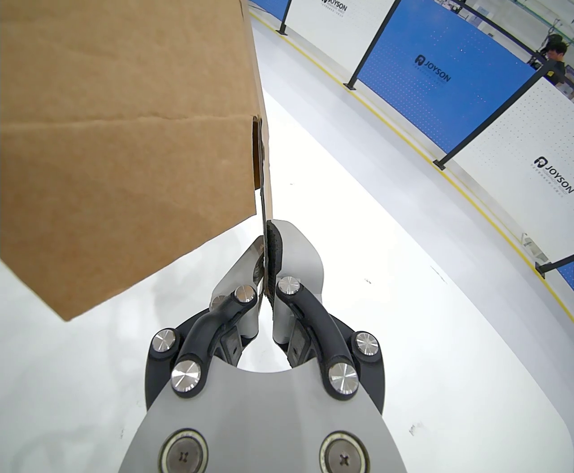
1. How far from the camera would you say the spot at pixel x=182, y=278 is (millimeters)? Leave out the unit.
219
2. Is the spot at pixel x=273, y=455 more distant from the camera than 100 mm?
No.
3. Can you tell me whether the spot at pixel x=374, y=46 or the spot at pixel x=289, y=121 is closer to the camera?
spot at pixel x=289, y=121
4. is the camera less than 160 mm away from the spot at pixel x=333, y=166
No.
